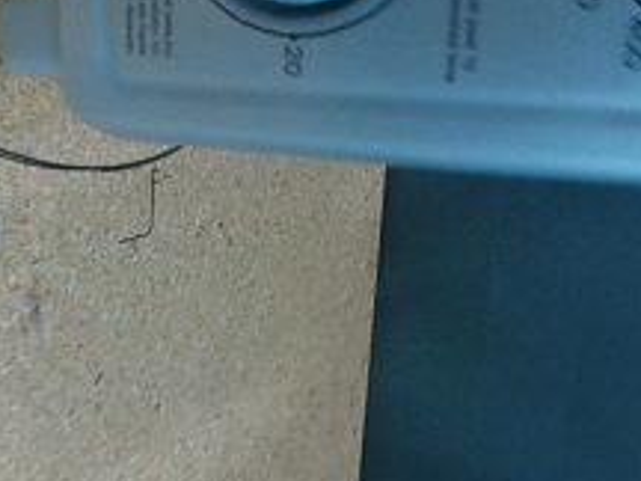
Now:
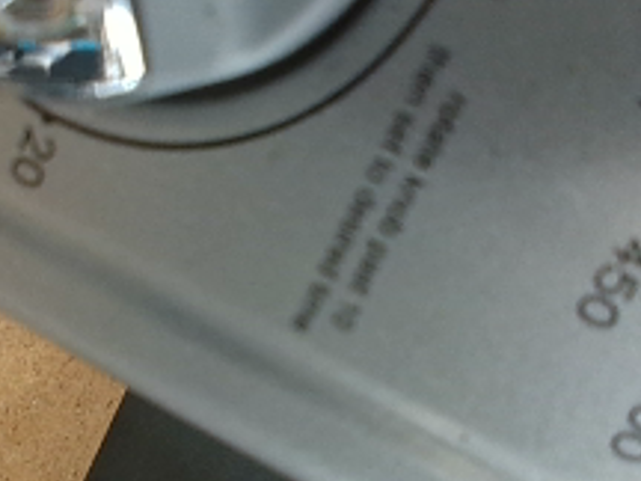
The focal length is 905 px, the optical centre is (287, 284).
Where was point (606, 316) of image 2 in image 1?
[592, 1]
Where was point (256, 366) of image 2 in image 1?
[435, 110]
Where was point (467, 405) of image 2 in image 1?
[546, 78]
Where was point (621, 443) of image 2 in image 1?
[630, 61]
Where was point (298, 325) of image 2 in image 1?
[448, 79]
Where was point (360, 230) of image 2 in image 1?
[460, 16]
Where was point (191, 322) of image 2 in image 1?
[395, 103]
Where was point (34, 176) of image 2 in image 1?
[296, 69]
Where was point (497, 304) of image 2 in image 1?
[539, 21]
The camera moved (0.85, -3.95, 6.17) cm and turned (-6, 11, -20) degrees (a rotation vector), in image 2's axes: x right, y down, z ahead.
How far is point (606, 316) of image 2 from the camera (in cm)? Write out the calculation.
Same point in image 1: (592, 1)
Lens distortion: small
Corrected for the turn = (592, 1) rotated by (6, -11, 20) degrees = (509, 5)
Disparity in y = 5 - 316 = -311 px
Pixels from centre = 5 - 284 = -279 px
Depth = (focal length · move down - pixels from centre · move ahead) / disparity = (905 · (-3.95) - (-279) · 6.17) / (-311) = (-3574.75 - (-1721.43)) / (-311) = -1853.32 / (-311) = 6.0 cm
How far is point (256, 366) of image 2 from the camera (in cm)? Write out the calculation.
Same point in image 1: (435, 110)
Lens distortion: small
Corrected for the turn = (435, 110) rotated by (6, -11, 20) degrees = (332, 47)
Disparity in y = 47 - 366 = -319 px
Pixels from centre = 47 - 284 = -237 px
Depth = (focal length · move down - pixels from centre · move ahead) / disparity = (905 · (-3.95) - (-237) · 6.17) / (-319) = (-3574.75 - (-1462.29)) / (-319) = -2112.46 / (-319) = 6.6 cm
